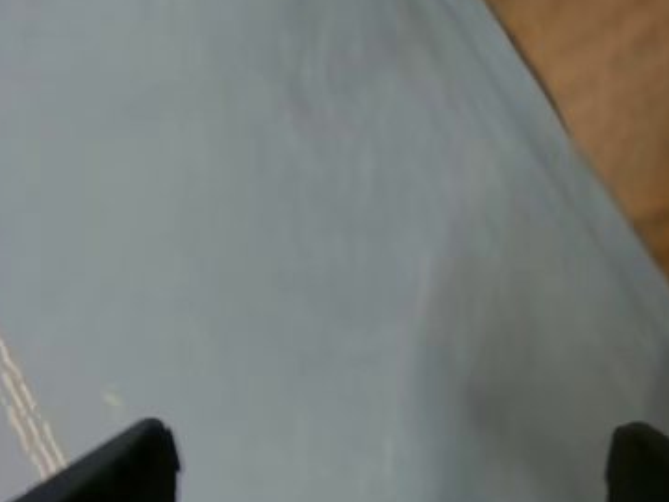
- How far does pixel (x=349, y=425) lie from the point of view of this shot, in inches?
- 8.0 inches.
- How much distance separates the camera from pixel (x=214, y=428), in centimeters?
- 23.1 centimeters.
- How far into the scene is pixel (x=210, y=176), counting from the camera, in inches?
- 8.4 inches.
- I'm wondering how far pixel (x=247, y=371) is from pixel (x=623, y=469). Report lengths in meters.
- 0.151 meters.
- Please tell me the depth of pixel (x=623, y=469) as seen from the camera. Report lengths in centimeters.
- 8.8 centimeters.
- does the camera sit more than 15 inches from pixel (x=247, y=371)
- No.
